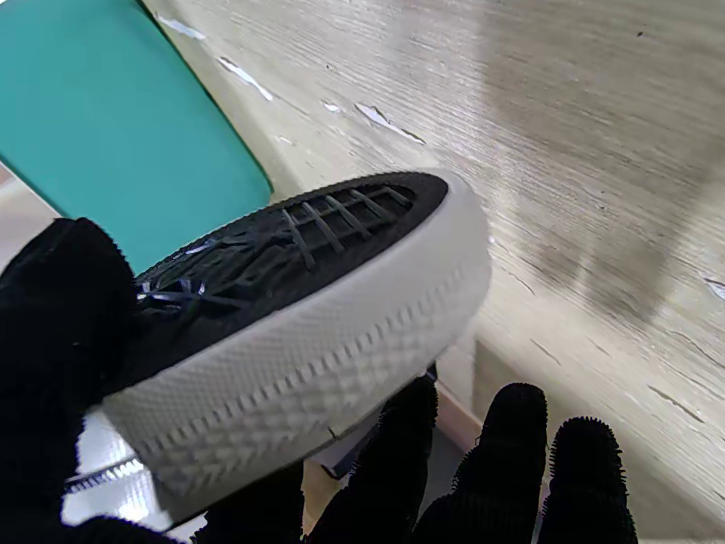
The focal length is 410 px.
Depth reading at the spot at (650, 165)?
about 10.2 cm
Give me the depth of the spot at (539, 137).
about 12.1 cm
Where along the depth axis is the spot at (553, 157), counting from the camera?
about 12.2 cm
